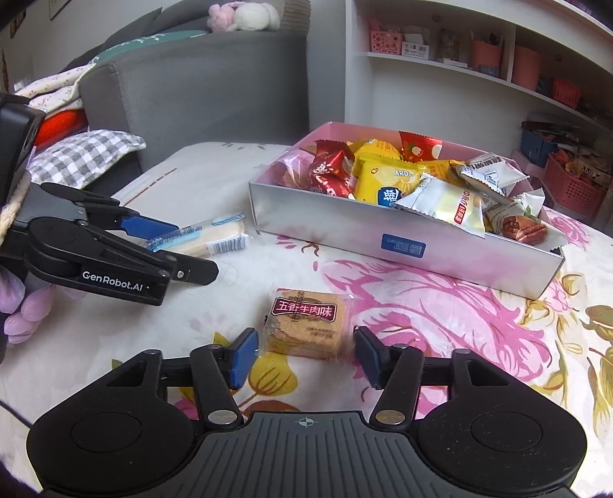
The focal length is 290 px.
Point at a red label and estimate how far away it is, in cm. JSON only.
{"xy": [304, 310], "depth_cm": 14.1}
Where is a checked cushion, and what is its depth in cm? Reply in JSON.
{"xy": [84, 153], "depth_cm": 31.3}
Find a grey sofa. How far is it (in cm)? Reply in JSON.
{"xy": [199, 88], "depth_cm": 50.2}
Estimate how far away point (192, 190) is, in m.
0.306
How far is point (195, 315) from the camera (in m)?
0.181
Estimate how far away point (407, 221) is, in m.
0.178
